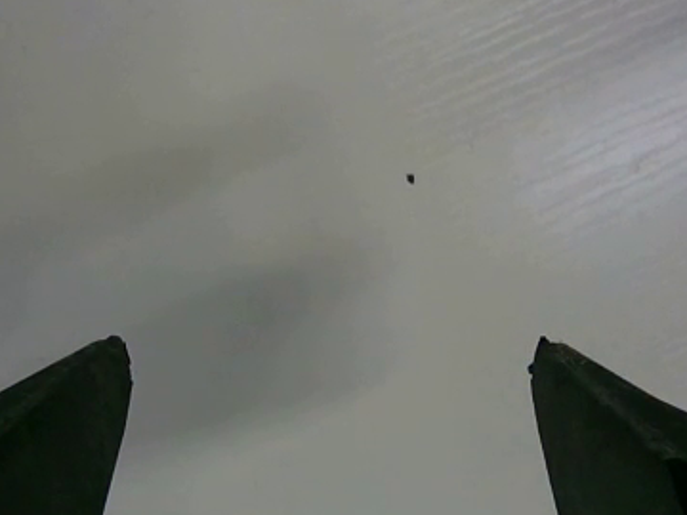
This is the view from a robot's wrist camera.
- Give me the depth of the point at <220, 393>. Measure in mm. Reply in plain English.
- The depth is 235mm.
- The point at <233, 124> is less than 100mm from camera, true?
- nope
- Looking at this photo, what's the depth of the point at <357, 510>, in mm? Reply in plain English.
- That's 261mm.
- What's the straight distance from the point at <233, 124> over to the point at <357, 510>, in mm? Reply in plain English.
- approx 141mm
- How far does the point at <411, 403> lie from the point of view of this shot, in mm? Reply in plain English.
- Looks like 246mm.
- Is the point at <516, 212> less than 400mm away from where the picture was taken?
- yep
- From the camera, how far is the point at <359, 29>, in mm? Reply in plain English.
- The point at <359, 29> sits about 197mm away.
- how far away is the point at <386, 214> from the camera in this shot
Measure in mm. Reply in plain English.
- That's 218mm.
